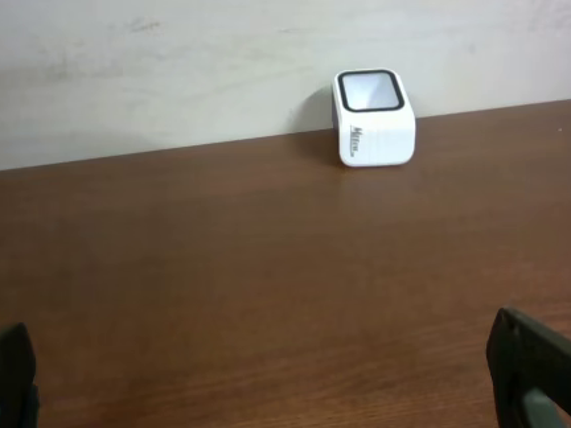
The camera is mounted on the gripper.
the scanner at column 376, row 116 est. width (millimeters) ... 93
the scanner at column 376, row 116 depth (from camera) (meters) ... 0.503
